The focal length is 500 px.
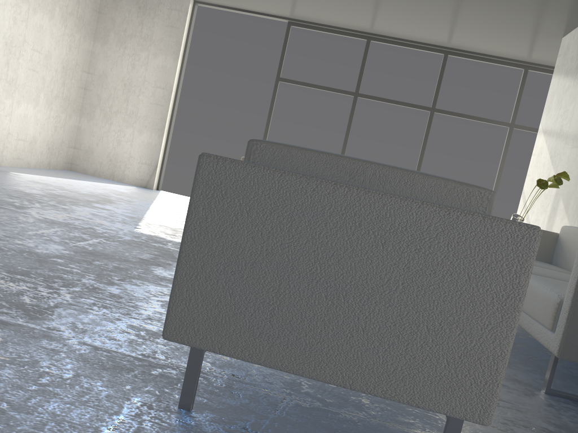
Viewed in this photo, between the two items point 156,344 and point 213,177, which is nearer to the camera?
point 213,177

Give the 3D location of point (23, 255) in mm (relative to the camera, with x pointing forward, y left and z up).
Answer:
(2149, 1140, -168)

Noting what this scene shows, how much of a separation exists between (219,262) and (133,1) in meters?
6.32

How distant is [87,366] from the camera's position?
4.19 feet

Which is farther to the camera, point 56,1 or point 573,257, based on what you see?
point 56,1

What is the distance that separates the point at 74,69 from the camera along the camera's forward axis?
6285 mm

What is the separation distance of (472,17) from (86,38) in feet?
15.2

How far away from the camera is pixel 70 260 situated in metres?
2.24

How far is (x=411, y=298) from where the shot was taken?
1.06 m

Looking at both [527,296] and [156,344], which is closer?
[156,344]

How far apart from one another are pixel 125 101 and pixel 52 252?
4.66m

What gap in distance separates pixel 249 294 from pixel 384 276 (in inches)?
11.8

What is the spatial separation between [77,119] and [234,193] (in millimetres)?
6229

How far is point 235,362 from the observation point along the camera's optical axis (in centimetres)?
151

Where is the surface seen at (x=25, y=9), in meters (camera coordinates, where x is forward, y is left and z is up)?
(5.22, 2.75, 2.16)

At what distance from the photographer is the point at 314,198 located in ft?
3.54

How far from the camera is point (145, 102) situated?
21.3 feet

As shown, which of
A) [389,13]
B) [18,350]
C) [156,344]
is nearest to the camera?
[18,350]

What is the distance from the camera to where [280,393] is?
53.8 inches

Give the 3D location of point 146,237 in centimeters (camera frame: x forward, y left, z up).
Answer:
(319, 91, -13)

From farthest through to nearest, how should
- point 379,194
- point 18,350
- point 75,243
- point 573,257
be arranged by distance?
point 573,257
point 75,243
point 18,350
point 379,194

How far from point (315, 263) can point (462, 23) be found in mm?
4938

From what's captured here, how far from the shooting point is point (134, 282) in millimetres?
2119
